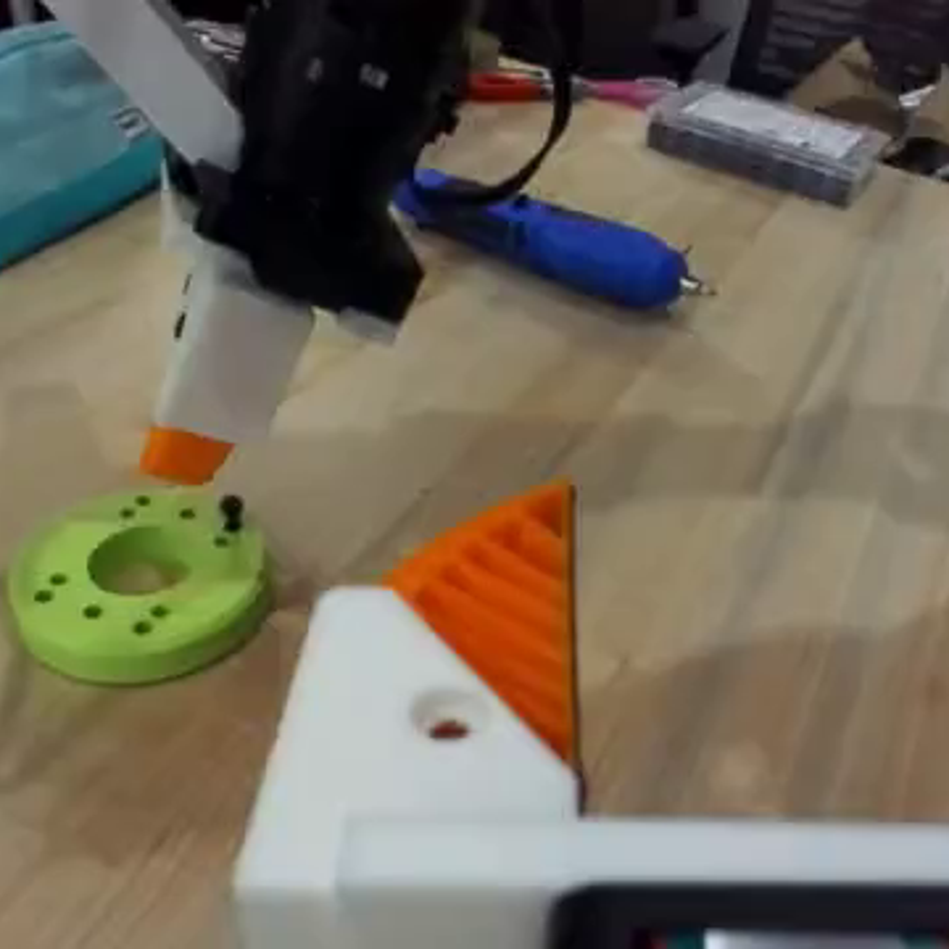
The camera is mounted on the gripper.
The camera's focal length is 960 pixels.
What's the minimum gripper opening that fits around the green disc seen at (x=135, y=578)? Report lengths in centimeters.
8.6 cm
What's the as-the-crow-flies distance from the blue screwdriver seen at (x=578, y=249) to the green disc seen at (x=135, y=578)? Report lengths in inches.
13.1 in
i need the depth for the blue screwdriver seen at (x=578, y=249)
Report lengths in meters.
0.590 m
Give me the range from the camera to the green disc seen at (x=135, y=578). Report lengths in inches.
14.5 in
